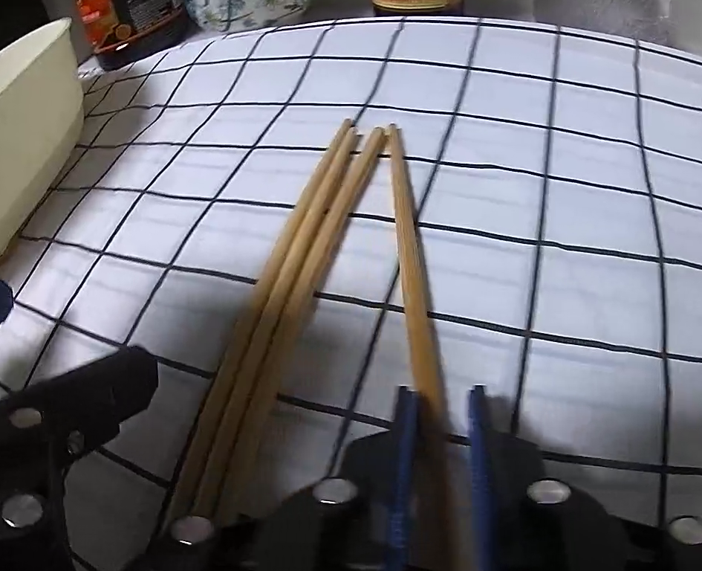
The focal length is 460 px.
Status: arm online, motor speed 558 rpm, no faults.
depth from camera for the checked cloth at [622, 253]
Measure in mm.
~145 millimetres.
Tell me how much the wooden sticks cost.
Can't tell from the photo.
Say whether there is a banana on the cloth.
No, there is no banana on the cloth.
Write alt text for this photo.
A robot gripper reaches over slender wooden sticks lying on a white cloth with a dark grid pattern.
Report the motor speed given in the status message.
The motor speed is 558 rpm.
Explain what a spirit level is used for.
A spirit level is used to check whether a surface is perfectly horizontal or vertical.
